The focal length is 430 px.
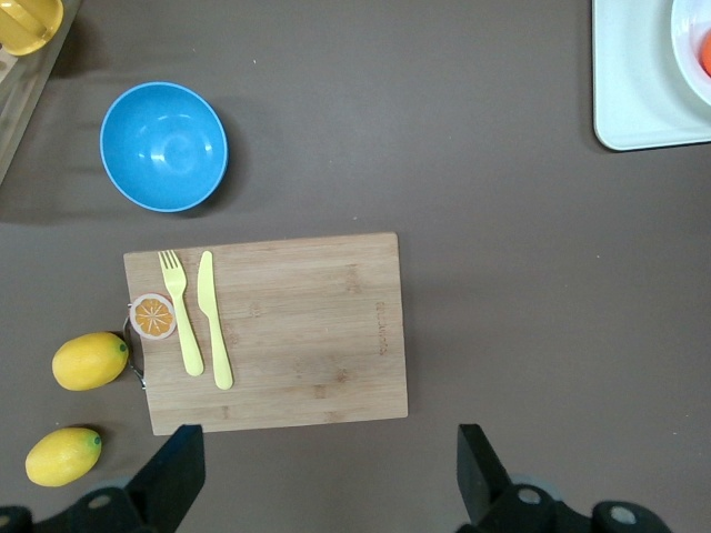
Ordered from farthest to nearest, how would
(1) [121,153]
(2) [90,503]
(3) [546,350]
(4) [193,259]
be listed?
(3) [546,350] > (4) [193,259] > (1) [121,153] > (2) [90,503]

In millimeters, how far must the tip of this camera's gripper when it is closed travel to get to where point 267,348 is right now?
385

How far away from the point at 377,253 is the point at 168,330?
27.2 cm

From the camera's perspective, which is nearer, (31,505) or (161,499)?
(161,499)

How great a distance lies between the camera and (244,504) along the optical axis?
1.909 feet

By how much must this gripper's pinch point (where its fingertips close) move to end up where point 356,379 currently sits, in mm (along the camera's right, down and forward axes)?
(7, 73, 378)

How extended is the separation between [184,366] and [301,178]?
0.905 feet

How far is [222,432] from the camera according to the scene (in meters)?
0.564

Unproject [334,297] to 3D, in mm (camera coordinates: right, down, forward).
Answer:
(-29, 31, 524)

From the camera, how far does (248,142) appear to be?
20.00 inches

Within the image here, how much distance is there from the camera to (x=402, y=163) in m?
0.514

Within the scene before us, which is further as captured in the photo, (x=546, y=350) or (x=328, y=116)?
(x=546, y=350)

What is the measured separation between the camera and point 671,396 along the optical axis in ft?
1.859

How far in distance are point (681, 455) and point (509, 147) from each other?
0.480 m

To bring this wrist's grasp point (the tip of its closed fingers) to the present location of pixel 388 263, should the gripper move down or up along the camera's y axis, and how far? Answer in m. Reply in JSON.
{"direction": "up", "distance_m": 0.071}

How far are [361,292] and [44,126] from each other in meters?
0.421

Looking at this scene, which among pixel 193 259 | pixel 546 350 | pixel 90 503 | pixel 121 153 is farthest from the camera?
pixel 546 350

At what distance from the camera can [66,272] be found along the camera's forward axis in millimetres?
529

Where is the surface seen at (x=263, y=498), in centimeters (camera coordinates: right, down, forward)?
(-12.9, 30.8, 58.0)

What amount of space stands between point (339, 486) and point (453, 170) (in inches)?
17.35

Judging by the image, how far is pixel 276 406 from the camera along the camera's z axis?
54.7cm

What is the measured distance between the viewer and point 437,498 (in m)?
0.584

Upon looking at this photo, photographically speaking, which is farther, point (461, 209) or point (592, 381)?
point (592, 381)

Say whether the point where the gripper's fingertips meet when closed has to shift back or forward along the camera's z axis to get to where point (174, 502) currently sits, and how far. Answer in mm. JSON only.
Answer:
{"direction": "back", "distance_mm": 37}

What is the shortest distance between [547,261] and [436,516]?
0.377 metres

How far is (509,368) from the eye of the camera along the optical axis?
0.557 m

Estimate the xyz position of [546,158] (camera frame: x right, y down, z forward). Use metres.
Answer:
(0.225, -0.136, 0.515)
